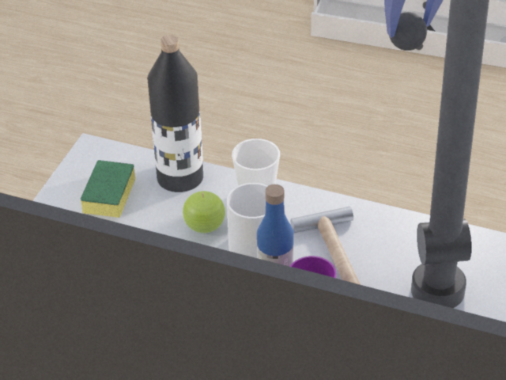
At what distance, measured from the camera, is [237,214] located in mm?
2032

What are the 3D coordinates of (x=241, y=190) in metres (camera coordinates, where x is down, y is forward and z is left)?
(0.001, 2.091, 0.020)

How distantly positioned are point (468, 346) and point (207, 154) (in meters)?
2.51

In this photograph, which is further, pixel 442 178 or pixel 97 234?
pixel 442 178

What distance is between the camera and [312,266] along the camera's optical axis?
1.96 m

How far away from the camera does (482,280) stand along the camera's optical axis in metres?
2.06

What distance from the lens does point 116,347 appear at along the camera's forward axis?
4.792 feet

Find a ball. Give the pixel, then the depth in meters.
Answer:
(409, 32), 2.068 meters

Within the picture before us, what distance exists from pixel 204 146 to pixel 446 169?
195.2 centimetres

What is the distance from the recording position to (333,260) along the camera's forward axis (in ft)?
6.89

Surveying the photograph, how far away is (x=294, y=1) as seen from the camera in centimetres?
431.1

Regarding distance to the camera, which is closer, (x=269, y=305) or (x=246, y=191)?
(x=269, y=305)

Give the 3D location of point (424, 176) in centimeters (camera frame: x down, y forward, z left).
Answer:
(-3.9, 361.1, -51.2)

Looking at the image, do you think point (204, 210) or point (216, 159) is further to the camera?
point (216, 159)

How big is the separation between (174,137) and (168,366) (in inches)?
30.13

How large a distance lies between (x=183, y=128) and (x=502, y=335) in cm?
103.2

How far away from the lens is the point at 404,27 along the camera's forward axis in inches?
81.46

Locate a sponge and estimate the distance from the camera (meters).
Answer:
(107, 188), 2.193 meters

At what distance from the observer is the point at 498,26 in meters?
4.15
